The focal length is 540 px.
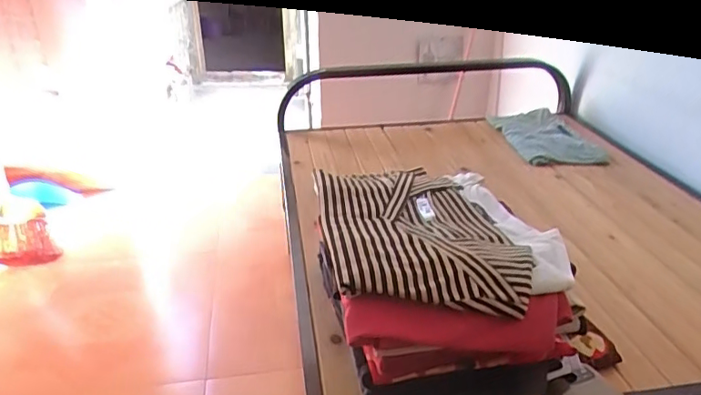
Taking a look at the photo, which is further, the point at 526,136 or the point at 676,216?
the point at 526,136

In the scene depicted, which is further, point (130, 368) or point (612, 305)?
point (130, 368)

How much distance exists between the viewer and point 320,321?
744mm

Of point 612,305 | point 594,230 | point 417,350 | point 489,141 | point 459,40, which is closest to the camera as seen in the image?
point 417,350

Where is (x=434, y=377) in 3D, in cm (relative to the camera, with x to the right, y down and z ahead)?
(8.8, 18.8, 56.5)

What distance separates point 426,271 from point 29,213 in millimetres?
1351

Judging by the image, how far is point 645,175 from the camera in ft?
3.782

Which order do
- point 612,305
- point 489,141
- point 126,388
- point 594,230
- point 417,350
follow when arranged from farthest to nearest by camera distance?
point 489,141 > point 126,388 > point 594,230 > point 612,305 > point 417,350

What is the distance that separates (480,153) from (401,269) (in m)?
0.813

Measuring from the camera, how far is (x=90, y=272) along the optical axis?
1.443 m

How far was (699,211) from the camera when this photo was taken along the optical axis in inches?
40.13

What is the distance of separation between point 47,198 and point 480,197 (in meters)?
1.573

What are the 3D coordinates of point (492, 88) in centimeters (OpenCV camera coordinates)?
(55.4, -42.6, 211.2)

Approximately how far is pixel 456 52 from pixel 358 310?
1.983 metres

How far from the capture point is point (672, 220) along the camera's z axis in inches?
39.22

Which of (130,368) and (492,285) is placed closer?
(492,285)

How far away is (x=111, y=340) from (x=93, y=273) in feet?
0.880

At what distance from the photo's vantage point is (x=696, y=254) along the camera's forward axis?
904 millimetres

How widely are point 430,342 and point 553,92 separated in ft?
5.490

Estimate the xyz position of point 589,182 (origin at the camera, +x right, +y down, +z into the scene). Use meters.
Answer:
(0.510, -0.032, 1.151)

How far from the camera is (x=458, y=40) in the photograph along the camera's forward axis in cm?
216.6

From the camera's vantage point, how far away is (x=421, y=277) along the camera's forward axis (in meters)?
0.527

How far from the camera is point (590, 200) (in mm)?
1059
